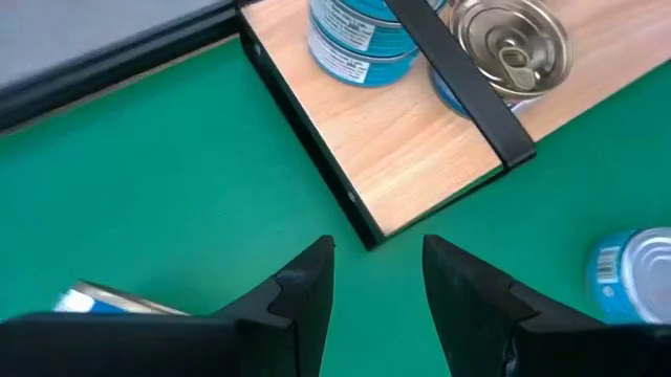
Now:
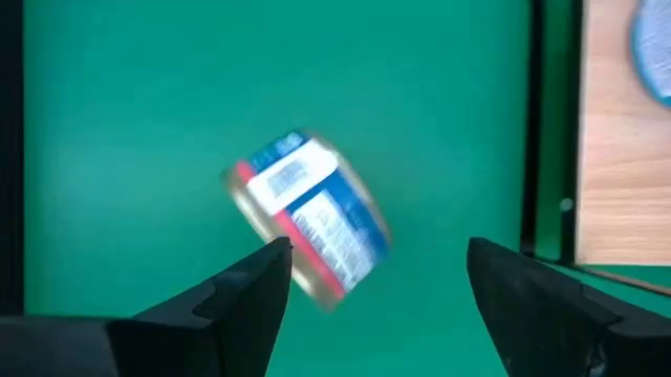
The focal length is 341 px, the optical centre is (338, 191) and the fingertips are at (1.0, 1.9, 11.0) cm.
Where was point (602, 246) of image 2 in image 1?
[396, 210]
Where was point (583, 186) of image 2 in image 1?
[349, 177]
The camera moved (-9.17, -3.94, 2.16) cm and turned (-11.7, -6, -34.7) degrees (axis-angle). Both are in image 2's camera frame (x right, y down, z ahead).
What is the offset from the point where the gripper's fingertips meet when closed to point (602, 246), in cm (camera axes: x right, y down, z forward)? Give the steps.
Match in image 1: (396, 210)
Lens distortion: small
Without the rotation = (396, 210) rotated by (11.7, 6, 34.7) degrees = (430, 185)
Disparity in x = 430 - 602 = -172 px
Pixels from centre = 430 - 338 = 92 px
Depth = (focal length × move right - pixels from centre × move ahead) / disparity = (341 × (-9.17) - 92 × 2.16) / (-172) = (-3126.97 - 198.72) / (-172) = -3325.69 / (-172) = 19.3 cm
Right of the camera ≈ 15.1 cm
Down from the camera ≈ 3.2 cm
From the fingertips = (right, down, depth) - fingertips = (15.1, 3.2, 19.3) - (1.0, 1.9, 11.0) = (14.1, 1.3, 8.3) cm
Between the fingers? no
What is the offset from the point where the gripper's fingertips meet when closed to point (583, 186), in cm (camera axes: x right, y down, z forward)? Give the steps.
Match in image 1: (349, 177)
Lens distortion: small
Without the rotation = (349, 177) rotated by (11.7, 6, 34.7) degrees = (411, 129)
Disparity in x = 411 - 583 = -172 px
Pixels from centre = 411 - 338 = 73 px
Depth = (focal length × move right - pixels from centre × move ahead) / disparity = (341 × (-9.17) - 73 × 2.16) / (-172) = (-3126.97 - 157.68) / (-172) = -3284.65 / (-172) = 19.1 cm
Right of the camera ≈ 13.9 cm
Down from the camera ≈ -0.3 cm
From the fingertips = (right, down, depth) - fingertips = (13.9, -0.3, 19.1) - (1.0, 1.9, 11.0) = (12.9, -2.2, 8.1) cm
Between the fingers? no
